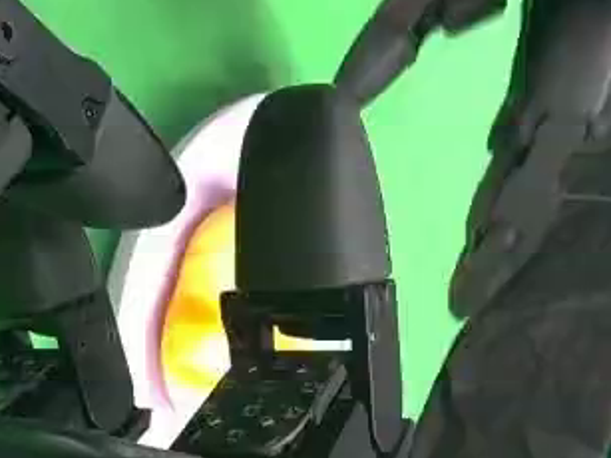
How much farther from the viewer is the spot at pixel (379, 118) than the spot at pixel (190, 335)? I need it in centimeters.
13.9 cm

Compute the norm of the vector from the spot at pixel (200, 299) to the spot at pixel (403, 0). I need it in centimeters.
12.7 cm

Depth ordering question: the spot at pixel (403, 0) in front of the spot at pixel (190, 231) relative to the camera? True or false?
true

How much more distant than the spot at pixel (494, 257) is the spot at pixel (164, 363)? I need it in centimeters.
6.6 cm

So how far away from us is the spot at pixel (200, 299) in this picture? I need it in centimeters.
29.3 cm

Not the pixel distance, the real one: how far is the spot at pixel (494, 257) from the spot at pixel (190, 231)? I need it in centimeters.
12.5 cm

